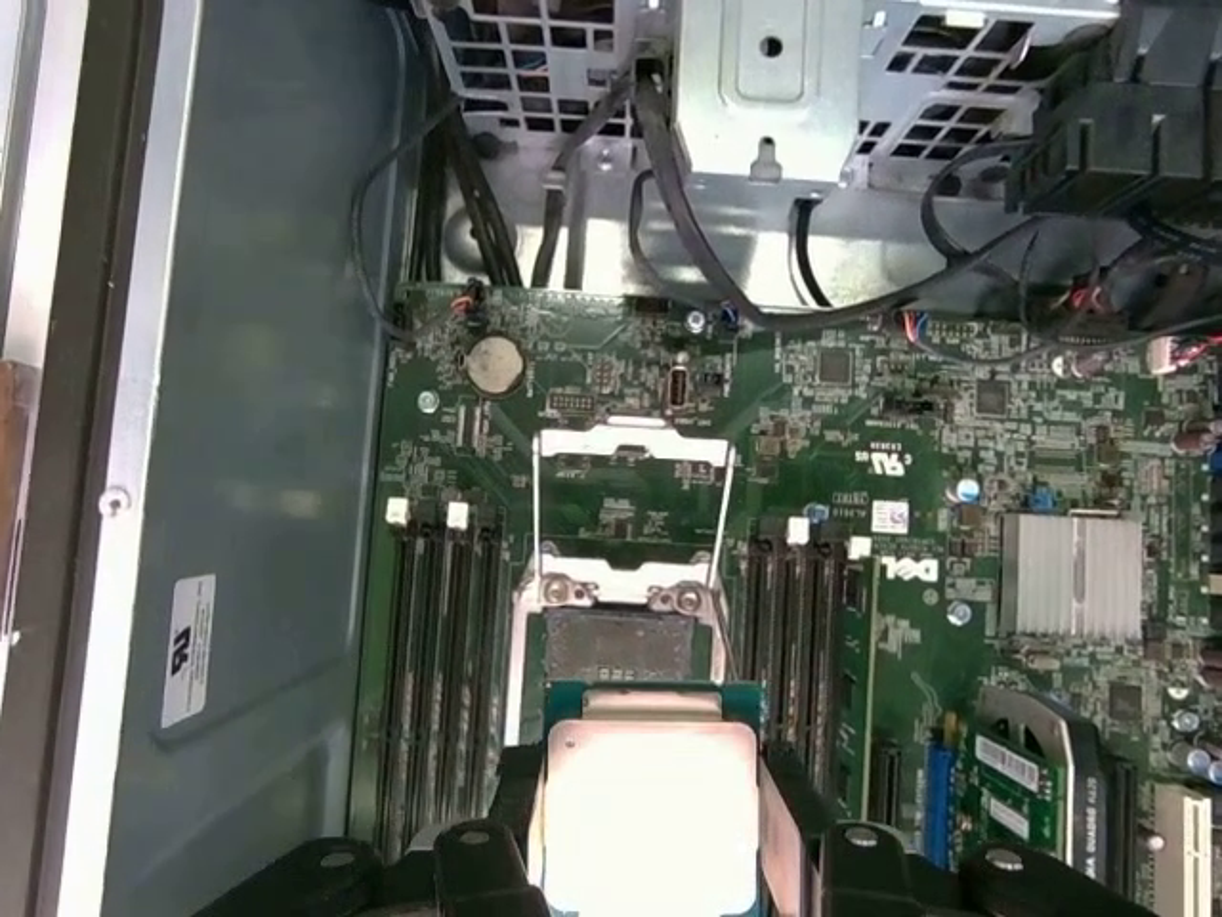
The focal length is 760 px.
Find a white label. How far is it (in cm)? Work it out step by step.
Pixel: (184, 698)
Endpoints: (182, 719), (195, 578)
Apparent span = sqrt((195 - 182)^2 + (719 - 578)^2) = 142 px
Actual span ≈ 3.0 cm
Distance = focal length * actual span / apparent span = 760 * 3.0 / 142 = 16.1 cm
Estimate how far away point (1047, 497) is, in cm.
27.0
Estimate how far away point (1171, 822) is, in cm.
25.6
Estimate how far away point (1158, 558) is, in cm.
27.1
